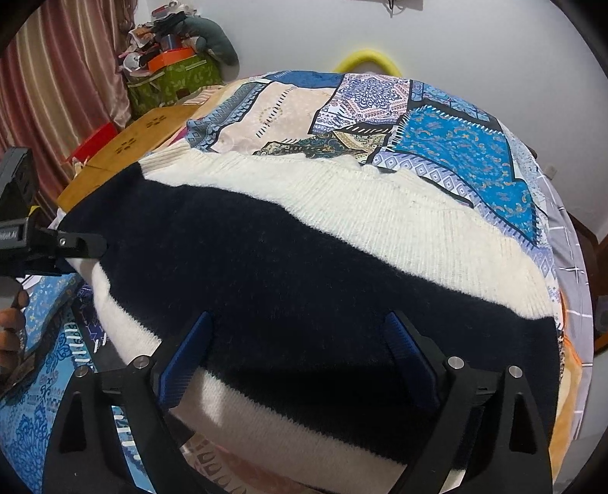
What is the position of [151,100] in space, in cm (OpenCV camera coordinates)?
(-97.1, -95.6, 108.0)

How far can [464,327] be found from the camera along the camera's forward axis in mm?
99

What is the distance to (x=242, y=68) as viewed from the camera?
3.966 feet

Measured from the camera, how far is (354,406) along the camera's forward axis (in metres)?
0.08

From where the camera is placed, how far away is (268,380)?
0.288 ft

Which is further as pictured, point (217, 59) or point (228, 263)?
point (217, 59)

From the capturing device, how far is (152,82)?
951 millimetres

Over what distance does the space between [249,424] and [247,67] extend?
171.1 centimetres

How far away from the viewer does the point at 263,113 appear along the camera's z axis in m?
0.45

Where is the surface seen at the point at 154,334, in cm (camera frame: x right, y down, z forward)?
(-7.8, 4.5, 10.0)

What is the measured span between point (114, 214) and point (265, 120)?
38.5 centimetres

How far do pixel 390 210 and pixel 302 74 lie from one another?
0.62 m

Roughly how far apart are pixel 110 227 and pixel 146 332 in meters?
0.11

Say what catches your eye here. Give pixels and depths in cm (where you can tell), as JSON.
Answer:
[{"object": "yellow ring", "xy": [364, 57]}, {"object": "wooden board", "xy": [123, 158], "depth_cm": 46.6}, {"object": "striped curtain", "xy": [54, 74]}]

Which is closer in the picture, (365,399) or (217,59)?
(365,399)

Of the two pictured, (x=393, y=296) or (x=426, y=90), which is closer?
(x=393, y=296)

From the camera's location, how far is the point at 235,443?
76 mm

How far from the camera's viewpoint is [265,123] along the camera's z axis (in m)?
0.45
